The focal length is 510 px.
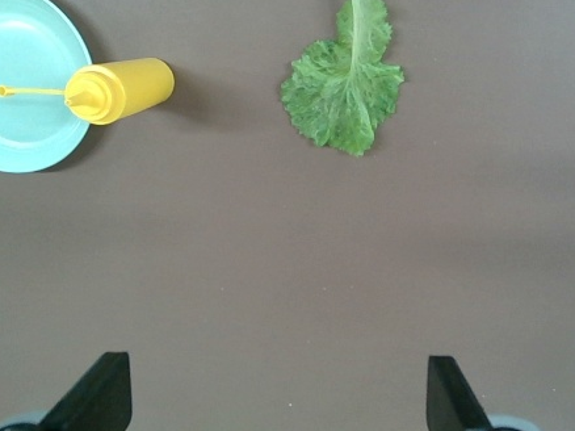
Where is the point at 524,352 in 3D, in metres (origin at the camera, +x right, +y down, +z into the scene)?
(0.285, 0.165, 0.604)

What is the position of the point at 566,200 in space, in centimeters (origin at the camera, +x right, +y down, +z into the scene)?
(30.5, -1.6, 53.6)

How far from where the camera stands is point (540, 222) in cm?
54.8

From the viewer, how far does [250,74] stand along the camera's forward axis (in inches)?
20.80

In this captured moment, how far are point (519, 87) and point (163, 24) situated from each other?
0.37 m

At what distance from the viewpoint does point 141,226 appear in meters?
0.60

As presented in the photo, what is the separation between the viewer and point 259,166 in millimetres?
561

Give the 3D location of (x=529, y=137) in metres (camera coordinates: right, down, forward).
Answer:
(0.256, -0.082, 0.518)

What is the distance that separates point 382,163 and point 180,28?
0.837 ft

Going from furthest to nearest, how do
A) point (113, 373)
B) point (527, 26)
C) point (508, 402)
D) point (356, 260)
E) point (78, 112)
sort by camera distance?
point (508, 402)
point (356, 260)
point (527, 26)
point (78, 112)
point (113, 373)

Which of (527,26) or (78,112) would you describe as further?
(527,26)

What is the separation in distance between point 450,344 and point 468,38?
35.4 cm

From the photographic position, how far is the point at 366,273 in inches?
23.24

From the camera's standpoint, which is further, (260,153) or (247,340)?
(247,340)

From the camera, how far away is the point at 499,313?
1.935ft

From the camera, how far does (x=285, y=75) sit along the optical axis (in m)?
0.53

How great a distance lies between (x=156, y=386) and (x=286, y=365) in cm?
17.2

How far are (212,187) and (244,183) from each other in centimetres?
3.8

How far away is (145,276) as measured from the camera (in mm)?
622

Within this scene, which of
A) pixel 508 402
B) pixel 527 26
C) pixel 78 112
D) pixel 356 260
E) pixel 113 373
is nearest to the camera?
pixel 113 373

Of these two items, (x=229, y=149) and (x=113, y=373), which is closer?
(x=113, y=373)

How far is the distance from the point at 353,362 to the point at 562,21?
0.45 m

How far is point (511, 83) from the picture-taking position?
1.646ft
